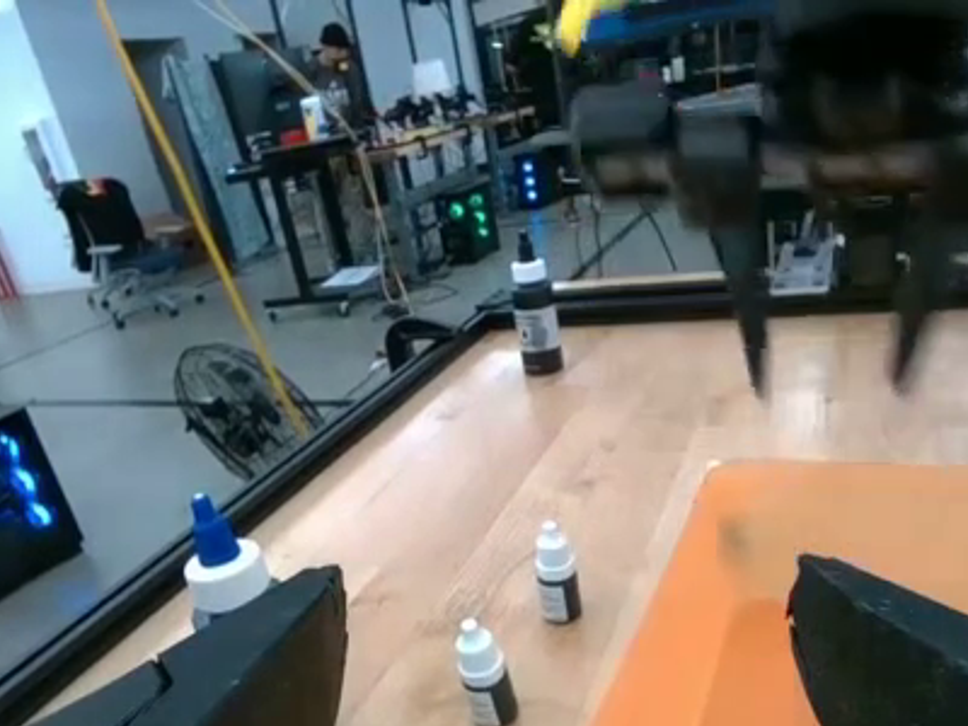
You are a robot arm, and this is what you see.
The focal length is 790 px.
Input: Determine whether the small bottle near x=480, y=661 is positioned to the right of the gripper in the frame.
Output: no
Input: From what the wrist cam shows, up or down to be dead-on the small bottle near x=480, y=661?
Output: Move the hand down.
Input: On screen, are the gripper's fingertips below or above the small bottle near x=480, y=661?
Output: In the image, the gripper's fingertips are above the small bottle near x=480, y=661.
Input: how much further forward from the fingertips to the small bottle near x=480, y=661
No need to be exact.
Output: Around 6 inches to go.
